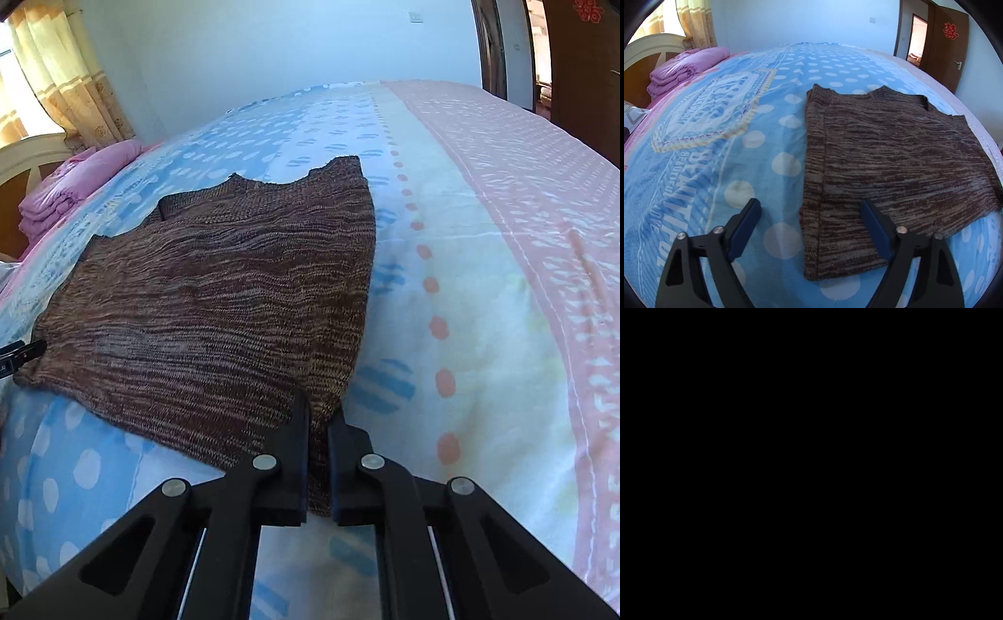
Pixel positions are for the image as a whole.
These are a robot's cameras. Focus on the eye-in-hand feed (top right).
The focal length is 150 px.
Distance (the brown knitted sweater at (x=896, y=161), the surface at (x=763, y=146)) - 15 cm.
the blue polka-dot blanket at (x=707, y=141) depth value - 16 cm.
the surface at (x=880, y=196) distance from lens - 12 cm.
